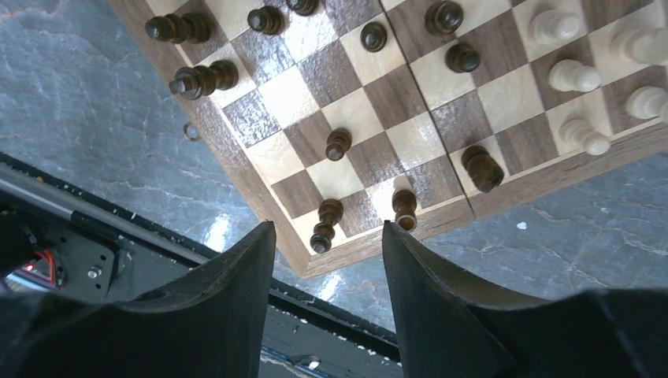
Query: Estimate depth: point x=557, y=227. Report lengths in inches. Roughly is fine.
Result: 10 inches or so.
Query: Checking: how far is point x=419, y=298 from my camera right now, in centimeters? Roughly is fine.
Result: Roughly 9 centimeters from the viewpoint.
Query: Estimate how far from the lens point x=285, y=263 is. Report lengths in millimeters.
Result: I'd estimate 303 millimeters.
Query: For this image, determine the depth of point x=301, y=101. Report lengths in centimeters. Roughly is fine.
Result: About 21 centimeters.
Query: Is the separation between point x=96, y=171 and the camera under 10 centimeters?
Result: No
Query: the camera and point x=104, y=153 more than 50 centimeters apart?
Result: No
